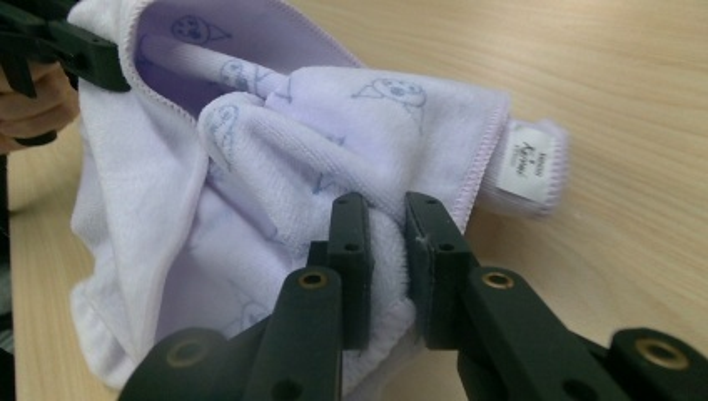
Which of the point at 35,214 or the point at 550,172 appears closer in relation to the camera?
the point at 550,172

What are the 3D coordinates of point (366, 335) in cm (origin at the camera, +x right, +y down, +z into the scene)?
(0.3, 2.9, 7.9)

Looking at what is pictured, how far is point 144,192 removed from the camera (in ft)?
0.46

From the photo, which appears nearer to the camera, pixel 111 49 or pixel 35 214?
pixel 111 49

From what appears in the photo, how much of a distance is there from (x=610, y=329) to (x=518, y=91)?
0.517 feet

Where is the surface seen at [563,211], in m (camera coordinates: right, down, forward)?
(0.104, 0.006, 0.180)

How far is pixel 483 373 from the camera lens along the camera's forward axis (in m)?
0.06

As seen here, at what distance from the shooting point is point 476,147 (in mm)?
131

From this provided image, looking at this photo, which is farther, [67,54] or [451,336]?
[67,54]

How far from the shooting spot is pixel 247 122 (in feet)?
0.41

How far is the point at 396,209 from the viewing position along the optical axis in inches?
4.29

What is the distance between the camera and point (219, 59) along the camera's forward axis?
169 mm

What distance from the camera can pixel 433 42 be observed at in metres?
0.30

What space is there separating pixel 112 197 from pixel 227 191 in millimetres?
49

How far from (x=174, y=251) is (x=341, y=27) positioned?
1.036 feet

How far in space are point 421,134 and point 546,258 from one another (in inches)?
3.59

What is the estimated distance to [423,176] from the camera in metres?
0.13

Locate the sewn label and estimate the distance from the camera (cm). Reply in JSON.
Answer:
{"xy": [528, 162], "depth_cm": 14.0}
